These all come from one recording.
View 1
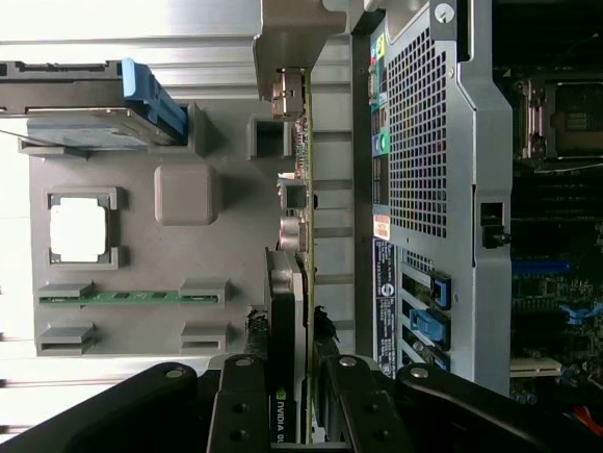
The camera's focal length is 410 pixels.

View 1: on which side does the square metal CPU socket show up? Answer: Left.
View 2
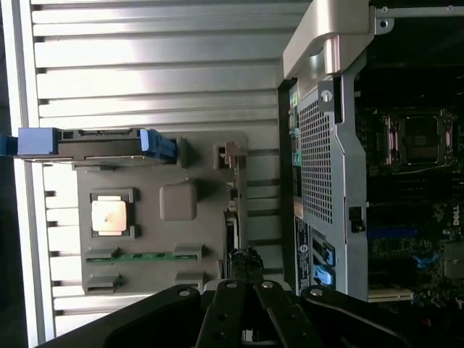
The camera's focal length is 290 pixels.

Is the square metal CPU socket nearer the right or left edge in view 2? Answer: Left.
